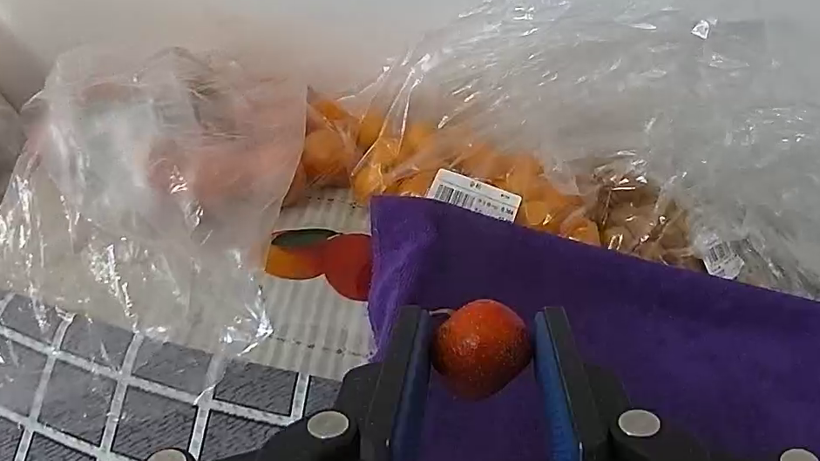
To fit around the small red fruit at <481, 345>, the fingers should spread 0.8 inches.
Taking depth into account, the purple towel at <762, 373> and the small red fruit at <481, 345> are 10.7 inches apart.
